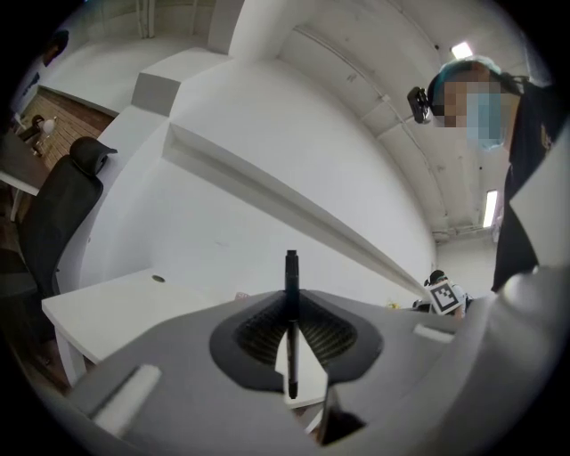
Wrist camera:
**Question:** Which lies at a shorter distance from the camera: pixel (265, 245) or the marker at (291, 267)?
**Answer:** the marker at (291, 267)

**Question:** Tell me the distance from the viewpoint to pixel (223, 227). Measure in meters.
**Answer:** 0.709 meters

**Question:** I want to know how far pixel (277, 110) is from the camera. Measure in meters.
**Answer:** 0.805 meters

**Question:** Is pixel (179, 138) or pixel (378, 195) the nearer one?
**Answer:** pixel (179, 138)

